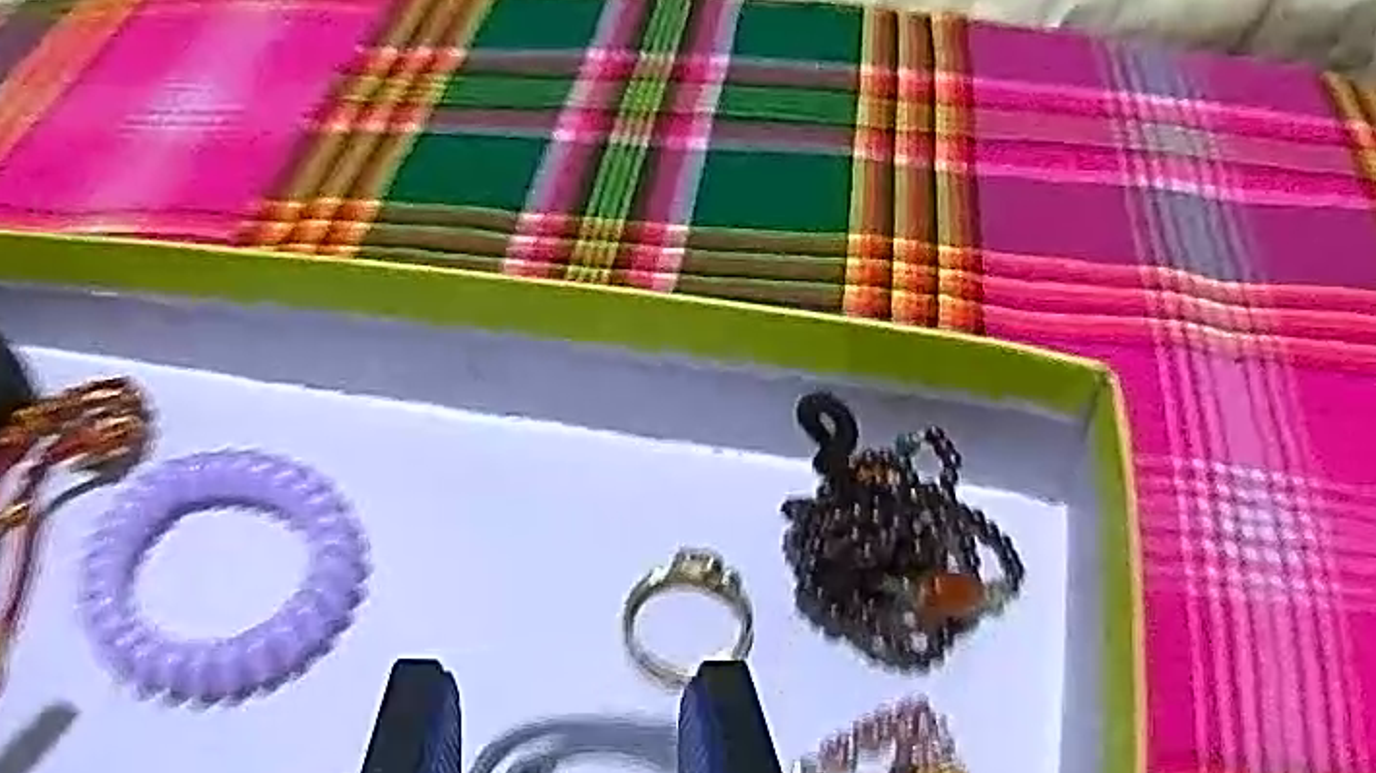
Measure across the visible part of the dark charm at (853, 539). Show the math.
Real span ≈ 3.1 cm
Edges: (794, 575), (958, 478)
Span in pixels = sqrt((958 - 794)^2 + (575 - 478)^2) = 191 px
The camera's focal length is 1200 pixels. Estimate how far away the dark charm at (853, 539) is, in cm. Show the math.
Distance = focal length * real span / span in pixels = 1200 * 3.1 / 191 = 19.5 cm
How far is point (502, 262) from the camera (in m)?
0.267
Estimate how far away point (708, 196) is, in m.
0.278
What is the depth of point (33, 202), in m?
0.306
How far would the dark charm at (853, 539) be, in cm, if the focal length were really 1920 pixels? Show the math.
Distance = focal length * real span / span in pixels = 1920 * 3.1 / 191 = 31.2 cm
